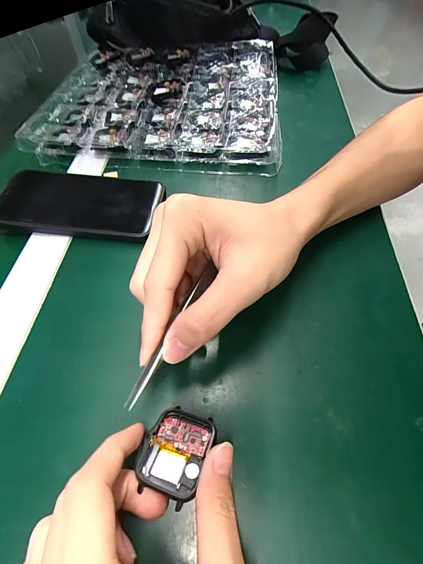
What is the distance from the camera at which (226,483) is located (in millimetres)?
149

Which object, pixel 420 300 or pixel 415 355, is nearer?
pixel 415 355

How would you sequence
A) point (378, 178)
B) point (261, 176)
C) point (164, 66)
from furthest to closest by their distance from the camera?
point (164, 66) → point (261, 176) → point (378, 178)

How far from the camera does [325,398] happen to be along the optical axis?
7.64 inches

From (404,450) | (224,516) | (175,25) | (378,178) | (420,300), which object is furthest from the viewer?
(420,300)

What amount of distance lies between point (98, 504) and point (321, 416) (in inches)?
5.37

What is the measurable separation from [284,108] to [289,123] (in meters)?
0.04

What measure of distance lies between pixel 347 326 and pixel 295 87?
394 mm

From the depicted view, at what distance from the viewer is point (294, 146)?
355 mm

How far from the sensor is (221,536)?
13.0 centimetres

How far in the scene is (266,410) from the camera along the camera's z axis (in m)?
0.20

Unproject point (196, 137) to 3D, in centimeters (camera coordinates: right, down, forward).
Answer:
(-1.8, -16.9, 33.7)

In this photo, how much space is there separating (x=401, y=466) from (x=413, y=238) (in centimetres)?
122.6

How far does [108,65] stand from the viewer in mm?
437

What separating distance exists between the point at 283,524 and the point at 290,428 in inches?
1.92

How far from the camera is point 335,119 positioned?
1.254 ft

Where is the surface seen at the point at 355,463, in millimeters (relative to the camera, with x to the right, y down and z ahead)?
(85, 107, 171)

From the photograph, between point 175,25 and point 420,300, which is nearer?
point 175,25

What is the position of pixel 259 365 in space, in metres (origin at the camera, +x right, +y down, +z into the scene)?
(0.035, 0.061, 0.211)

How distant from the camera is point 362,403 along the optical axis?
19.1cm

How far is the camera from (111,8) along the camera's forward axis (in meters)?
0.47

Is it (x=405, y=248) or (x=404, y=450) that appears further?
(x=405, y=248)

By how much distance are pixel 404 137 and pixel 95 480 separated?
0.34 meters
